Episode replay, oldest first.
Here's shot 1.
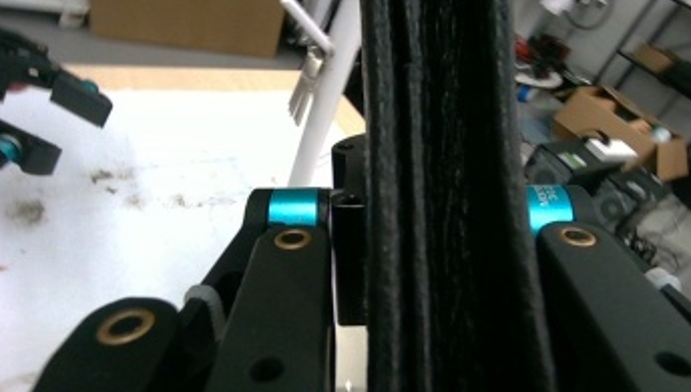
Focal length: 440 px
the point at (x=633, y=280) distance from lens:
0.063 m
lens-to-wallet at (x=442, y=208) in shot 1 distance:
0.066 m
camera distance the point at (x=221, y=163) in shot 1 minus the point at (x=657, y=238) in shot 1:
-1.390 m
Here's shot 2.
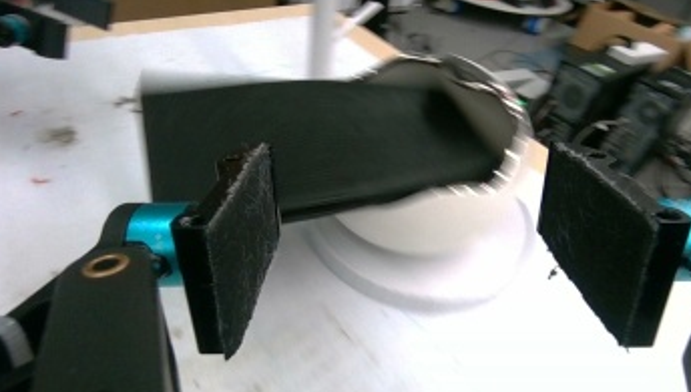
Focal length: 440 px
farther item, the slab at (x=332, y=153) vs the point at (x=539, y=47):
The point at (x=539, y=47)
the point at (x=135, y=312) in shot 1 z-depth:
0.063 m
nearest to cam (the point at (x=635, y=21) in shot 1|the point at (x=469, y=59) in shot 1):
The point at (x=469, y=59) in shot 1
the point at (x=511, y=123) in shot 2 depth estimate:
0.237 m
